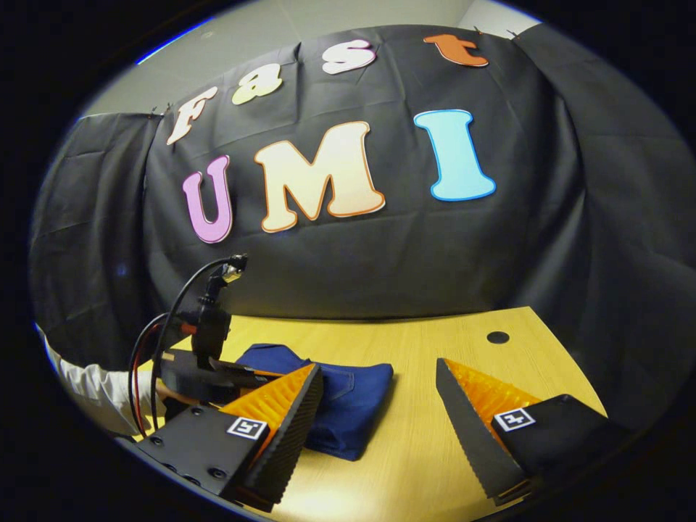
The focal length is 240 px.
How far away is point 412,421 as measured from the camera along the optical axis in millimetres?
283

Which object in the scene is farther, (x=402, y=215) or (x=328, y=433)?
(x=402, y=215)

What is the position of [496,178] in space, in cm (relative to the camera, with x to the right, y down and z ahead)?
(36.9, -24.3, 46.4)

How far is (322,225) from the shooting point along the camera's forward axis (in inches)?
24.95

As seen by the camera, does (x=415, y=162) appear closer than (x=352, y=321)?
Yes

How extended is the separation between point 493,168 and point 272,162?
63.1 centimetres

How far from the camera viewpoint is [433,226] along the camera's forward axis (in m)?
0.55

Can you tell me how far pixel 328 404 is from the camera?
32.9 cm

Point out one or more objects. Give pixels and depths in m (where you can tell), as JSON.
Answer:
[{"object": "white sleeve", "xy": [92, 392]}, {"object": "jeans", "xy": [346, 406], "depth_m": 0.318}, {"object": "table", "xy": [433, 333], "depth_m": 0.543}]

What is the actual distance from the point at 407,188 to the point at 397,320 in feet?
1.40

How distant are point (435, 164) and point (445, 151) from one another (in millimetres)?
51

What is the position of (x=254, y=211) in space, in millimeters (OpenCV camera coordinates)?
(-302, -178, 682)

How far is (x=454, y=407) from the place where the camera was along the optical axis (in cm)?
9.1

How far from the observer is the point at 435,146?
1.643 feet

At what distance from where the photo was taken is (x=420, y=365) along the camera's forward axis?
1.423 ft

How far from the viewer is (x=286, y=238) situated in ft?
2.21

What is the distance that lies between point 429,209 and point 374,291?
0.971ft

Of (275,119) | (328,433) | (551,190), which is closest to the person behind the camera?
(328,433)
